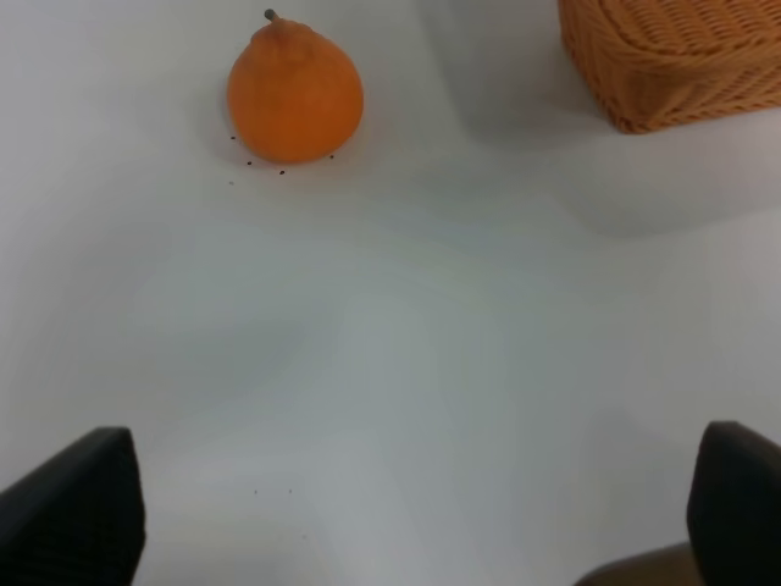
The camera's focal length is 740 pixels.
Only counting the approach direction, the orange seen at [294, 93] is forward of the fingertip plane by 0.334 meters.
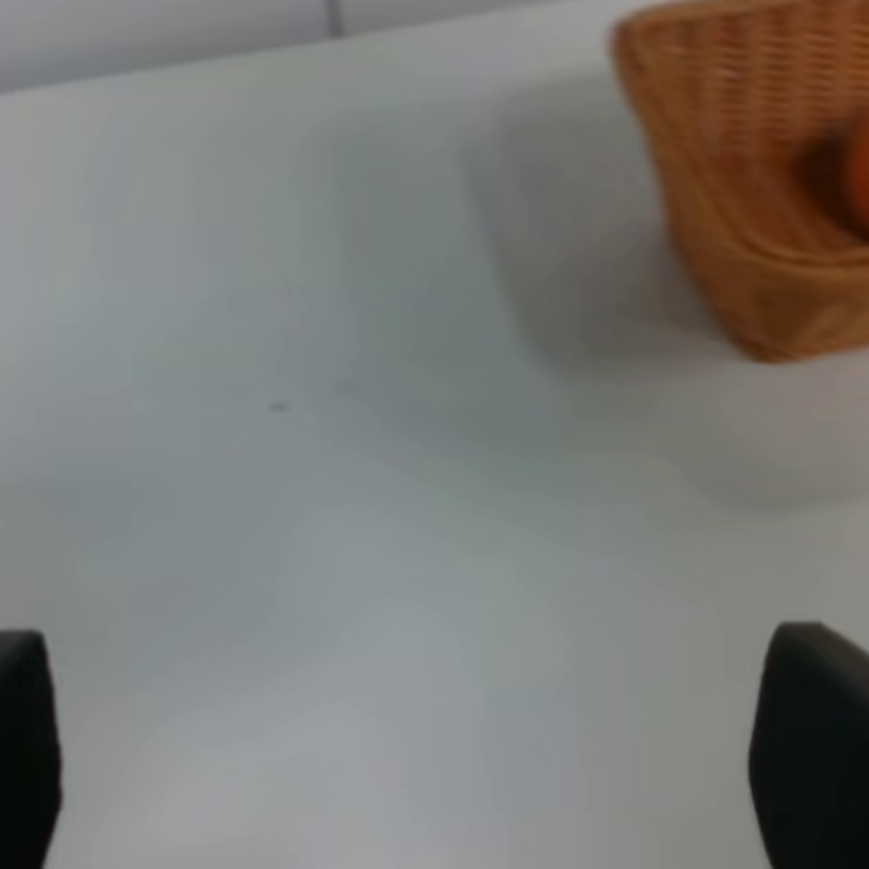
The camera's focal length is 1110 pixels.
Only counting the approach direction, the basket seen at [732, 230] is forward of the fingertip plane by 0.325 meters.
